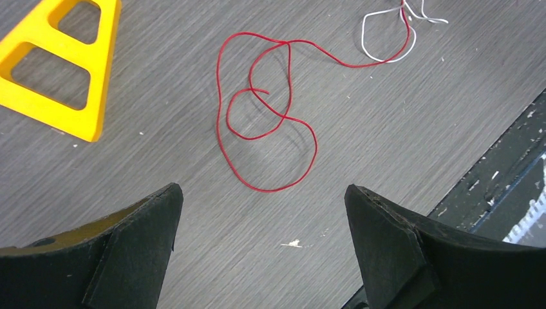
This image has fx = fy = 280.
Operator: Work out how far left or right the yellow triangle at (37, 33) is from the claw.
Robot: Should be 18cm left.
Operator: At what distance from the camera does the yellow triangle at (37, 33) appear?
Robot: About 22cm from the camera.
